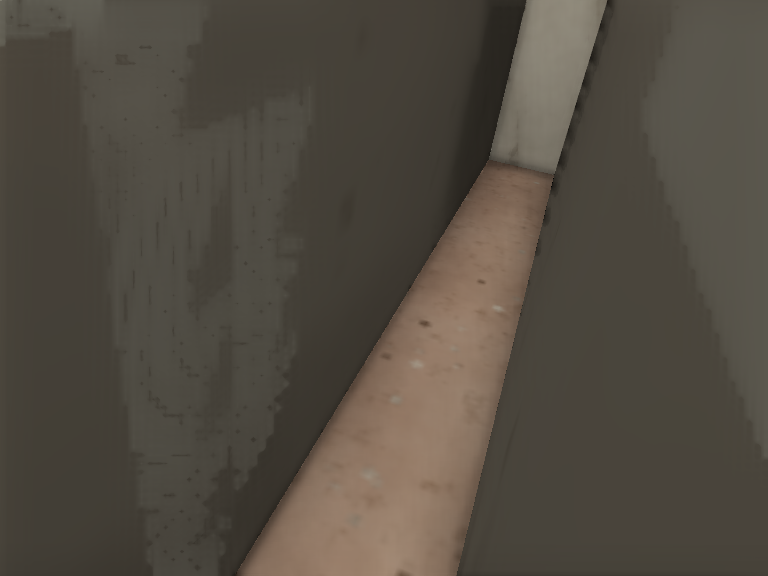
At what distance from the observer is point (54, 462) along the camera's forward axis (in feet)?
0.421

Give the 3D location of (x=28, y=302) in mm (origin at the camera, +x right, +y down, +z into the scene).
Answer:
(-68, 3, 109)

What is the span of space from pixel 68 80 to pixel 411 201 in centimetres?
32.4

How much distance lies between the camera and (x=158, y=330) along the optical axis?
0.153 meters

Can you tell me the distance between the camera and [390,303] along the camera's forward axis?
0.450 metres

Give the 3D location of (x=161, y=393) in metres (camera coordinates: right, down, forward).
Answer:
(-0.064, 0.030, 0.163)

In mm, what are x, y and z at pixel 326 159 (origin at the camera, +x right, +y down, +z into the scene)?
(-24, -53, 234)

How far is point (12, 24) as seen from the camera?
9.0cm

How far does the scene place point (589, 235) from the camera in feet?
0.454

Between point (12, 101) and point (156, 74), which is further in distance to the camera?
point (156, 74)

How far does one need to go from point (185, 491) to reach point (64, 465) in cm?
7.0

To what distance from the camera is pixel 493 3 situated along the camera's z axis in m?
0.515

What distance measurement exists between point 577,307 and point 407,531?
22.4 cm

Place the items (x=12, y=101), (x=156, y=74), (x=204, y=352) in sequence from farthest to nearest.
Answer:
(x=204, y=352) > (x=156, y=74) > (x=12, y=101)

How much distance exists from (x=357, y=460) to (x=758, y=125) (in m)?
0.321

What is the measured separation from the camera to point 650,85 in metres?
0.110

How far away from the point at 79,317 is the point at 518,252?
0.532m

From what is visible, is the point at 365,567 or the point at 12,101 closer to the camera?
the point at 12,101

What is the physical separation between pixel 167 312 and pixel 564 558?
122mm

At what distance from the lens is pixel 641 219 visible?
7.9 cm

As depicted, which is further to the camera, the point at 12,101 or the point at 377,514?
the point at 377,514

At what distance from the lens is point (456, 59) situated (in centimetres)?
42.8

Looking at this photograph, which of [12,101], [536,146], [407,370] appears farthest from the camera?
[536,146]
